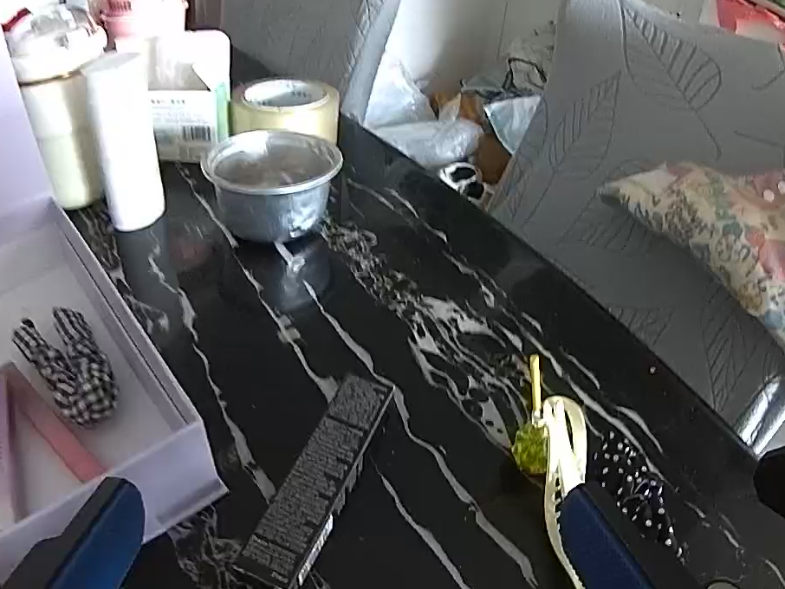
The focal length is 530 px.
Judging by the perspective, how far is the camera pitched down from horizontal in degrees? 41
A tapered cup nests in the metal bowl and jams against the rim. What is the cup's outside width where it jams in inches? 3
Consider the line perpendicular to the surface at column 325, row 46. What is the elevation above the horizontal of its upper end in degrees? 17
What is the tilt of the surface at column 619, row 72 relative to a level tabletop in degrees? 66
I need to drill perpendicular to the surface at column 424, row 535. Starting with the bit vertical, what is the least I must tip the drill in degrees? 0
